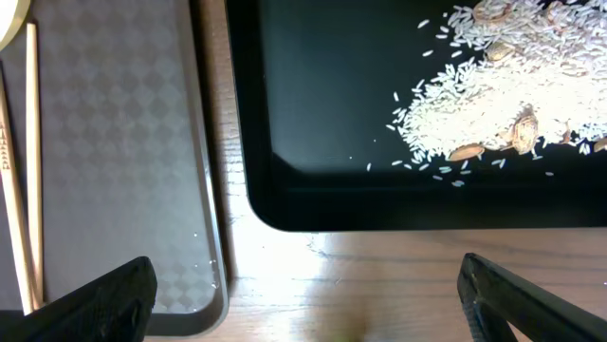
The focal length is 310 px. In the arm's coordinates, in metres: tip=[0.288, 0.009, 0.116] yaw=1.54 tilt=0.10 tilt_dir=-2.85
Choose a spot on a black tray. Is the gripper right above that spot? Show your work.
Black tray: pixel (327, 52)
Where the gripper would land: (307, 159)
Offset right in the image ~ 0.011 m
Offset up in the image ~ 0.070 m
Image right, in the arm's axes = (cos(yaw), sin(yaw)) = (cos(1.54), sin(1.54)) = (0.031, 1.000)
Image up, in the arm's axes = (-sin(yaw), cos(yaw)) = (-1.000, 0.031)
Move = offset right * image right + offset up * image up = 0.011 * (0.031, 1.000) + 0.070 * (-1.000, 0.031) = (-0.070, 0.013) m
Target = tip + move = (0.288, 0.009) + (-0.070, 0.013) = (0.218, 0.022) m
Distance to move = sqrt((-0.070)**2 + 0.013**2) = 0.071 m
Lined up (within 0.02 m)? 0.071 >= 0.02, so no
